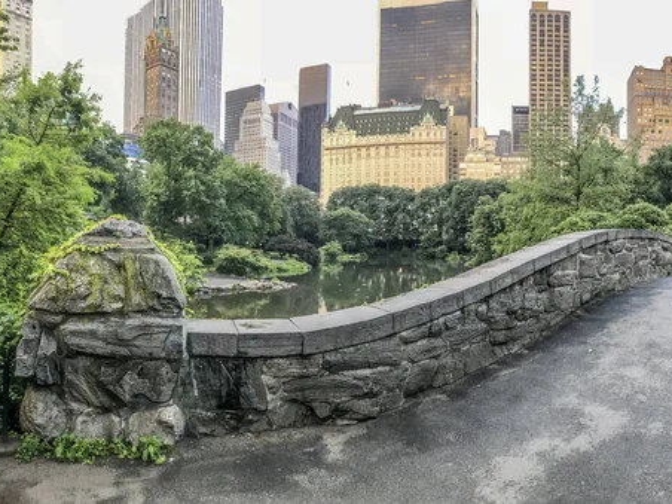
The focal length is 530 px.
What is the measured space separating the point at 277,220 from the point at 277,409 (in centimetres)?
4656

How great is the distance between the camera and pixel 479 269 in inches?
194

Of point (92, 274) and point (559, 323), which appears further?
point (559, 323)

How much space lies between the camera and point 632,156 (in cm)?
1671

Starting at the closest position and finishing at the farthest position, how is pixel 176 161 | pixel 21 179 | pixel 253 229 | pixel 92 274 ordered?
pixel 92 274 → pixel 21 179 → pixel 176 161 → pixel 253 229

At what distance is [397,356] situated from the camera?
3696 mm

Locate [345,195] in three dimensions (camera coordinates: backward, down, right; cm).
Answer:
(-7938, -846, 153)

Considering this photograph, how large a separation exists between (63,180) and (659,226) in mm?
12845

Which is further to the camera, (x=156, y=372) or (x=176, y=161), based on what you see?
(x=176, y=161)

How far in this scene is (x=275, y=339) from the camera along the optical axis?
3.42 metres

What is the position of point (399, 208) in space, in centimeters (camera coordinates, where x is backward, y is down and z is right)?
(-7272, -596, 880)

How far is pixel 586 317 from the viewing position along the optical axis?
17.8ft

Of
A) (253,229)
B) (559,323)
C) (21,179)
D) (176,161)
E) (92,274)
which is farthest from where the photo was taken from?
(253,229)

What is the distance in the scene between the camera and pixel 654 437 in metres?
3.02

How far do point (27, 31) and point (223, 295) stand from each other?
37.4m

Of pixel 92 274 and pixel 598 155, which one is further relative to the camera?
pixel 598 155

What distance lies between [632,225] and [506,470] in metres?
10.6

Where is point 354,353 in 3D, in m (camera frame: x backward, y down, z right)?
(-3.55, 0.68, 0.13)

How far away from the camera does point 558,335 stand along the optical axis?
4958mm

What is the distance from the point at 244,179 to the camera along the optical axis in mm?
44328

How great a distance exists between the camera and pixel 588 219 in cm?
1219

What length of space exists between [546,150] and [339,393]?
50.4 feet

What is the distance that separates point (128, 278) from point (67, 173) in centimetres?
442
